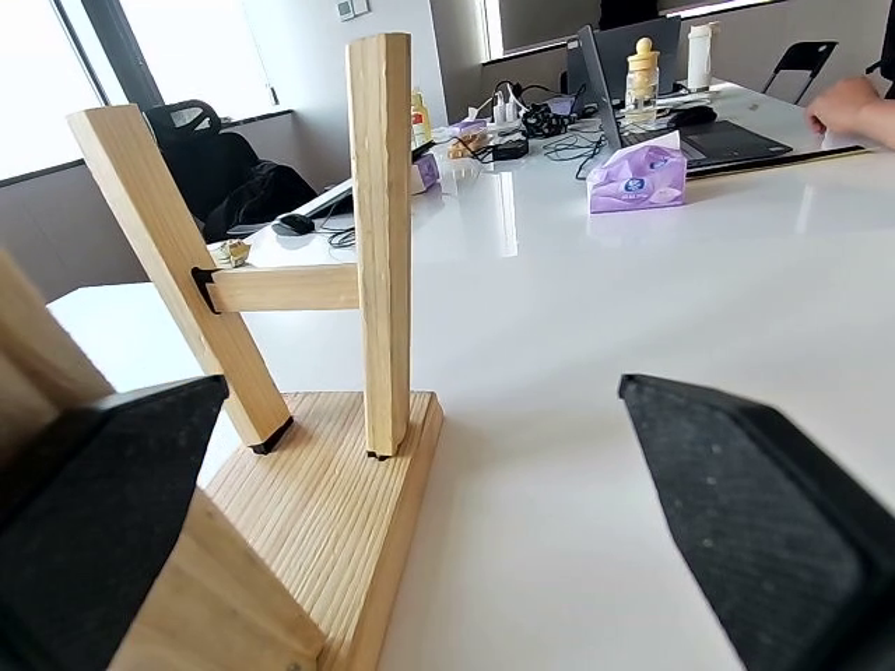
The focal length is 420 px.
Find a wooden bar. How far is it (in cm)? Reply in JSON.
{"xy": [378, 59], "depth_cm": 16.0}
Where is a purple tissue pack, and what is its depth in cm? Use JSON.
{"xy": [645, 175], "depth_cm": 57.5}
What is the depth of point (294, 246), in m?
0.787
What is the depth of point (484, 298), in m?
0.467
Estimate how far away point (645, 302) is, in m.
0.394
